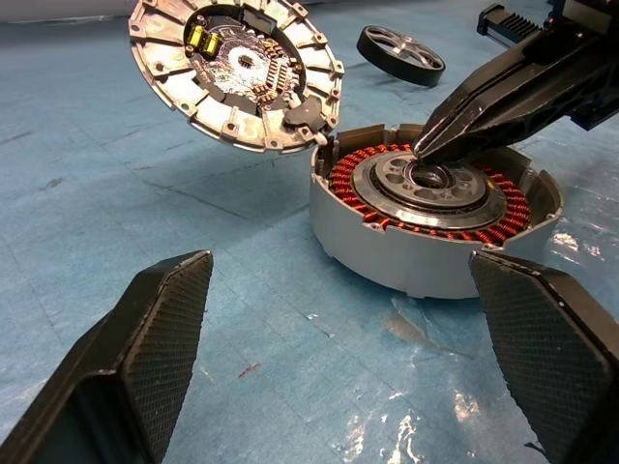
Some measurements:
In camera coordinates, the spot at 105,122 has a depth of 23 cm.
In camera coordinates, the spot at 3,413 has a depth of 10 cm.
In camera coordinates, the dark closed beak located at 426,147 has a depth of 15 cm.
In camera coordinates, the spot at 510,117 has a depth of 14 cm.
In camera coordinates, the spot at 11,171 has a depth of 18 cm.
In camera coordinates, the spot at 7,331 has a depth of 12 cm.
